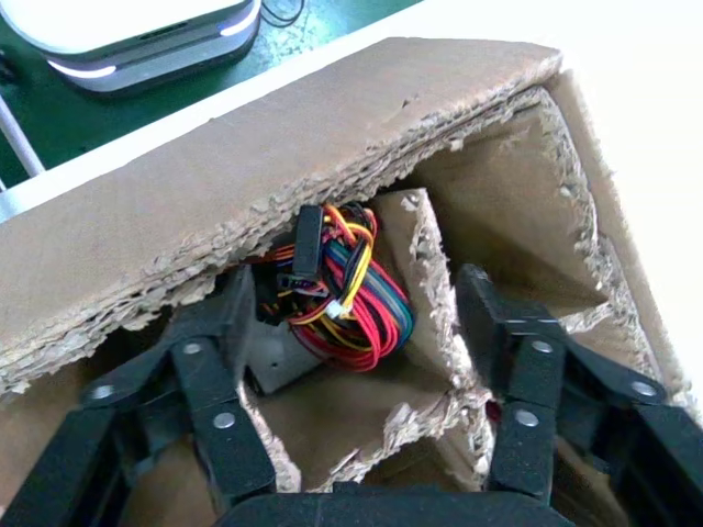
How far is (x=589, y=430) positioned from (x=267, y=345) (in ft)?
0.624

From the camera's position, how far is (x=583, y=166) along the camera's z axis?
0.192 m

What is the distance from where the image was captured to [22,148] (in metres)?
0.730

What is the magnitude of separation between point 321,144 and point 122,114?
0.823m

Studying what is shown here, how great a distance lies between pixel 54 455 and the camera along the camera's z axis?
0.081 m

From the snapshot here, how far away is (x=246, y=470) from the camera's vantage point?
3.11 inches

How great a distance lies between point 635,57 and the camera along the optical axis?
1.498ft

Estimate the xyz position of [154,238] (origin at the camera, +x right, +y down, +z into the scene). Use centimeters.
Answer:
(-6.2, -0.8, 14.8)

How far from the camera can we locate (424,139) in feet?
0.536

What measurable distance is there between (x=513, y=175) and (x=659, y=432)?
0.489 feet

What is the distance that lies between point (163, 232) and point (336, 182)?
58mm

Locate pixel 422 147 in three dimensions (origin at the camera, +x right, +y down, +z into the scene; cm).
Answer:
(2.5, -4.1, 17.1)

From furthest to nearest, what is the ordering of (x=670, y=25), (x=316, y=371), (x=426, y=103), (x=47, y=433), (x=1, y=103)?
(x=1, y=103) > (x=670, y=25) > (x=316, y=371) > (x=47, y=433) > (x=426, y=103)

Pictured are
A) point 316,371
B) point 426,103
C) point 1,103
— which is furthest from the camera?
point 1,103

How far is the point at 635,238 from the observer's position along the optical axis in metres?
0.197

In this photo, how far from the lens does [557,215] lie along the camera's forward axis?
209mm

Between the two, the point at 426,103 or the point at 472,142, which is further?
the point at 472,142

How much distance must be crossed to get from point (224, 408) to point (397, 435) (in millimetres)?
116

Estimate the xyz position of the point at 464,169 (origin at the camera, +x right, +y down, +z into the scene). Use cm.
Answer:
(5.8, -4.9, 25.5)

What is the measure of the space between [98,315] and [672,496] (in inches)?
5.67

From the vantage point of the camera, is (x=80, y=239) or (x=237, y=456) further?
(x=80, y=239)

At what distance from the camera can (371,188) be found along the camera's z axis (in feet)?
0.553

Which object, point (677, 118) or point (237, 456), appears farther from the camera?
point (677, 118)
